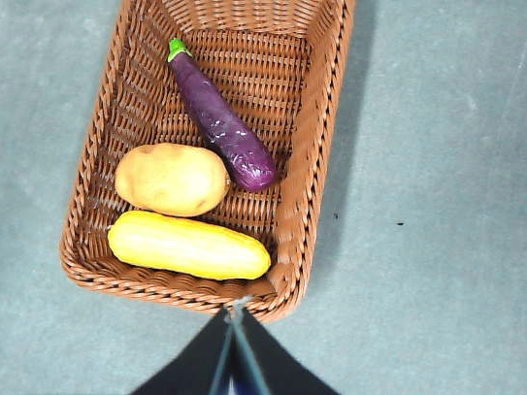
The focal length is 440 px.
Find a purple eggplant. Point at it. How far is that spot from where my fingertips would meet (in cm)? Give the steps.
Where the fingertips would meet: pixel (238, 315), depth ≈ 13.4 cm
Purple eggplant: pixel (251, 167), depth ≈ 34.4 cm
Ahead = object depth − fingertip depth = 34.4 − 13.4 = 21.0 cm
Right of the fingertips ≈ 1.0 cm
Down from the fingertips ≈ -7.6 cm
Total distance = √(ahead² + right² + down²) = √(21.0² + 1.0² + (-7.6)²) = 22.4 cm
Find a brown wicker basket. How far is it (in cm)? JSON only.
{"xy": [273, 55], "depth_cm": 40.7}
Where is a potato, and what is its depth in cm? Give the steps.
Location: (176, 180)
Opposite edges: (116, 171), (228, 187)
Size in the image = √((228 − 116)² + (187 − 171)²) = 113 px
True size ≈ 9.1 cm
Depth = focal length × true size / size in the image = 440 × 9.1 / 113 = 35.4 cm
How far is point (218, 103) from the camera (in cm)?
35.9
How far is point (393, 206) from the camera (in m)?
0.38
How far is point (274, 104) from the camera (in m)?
0.40
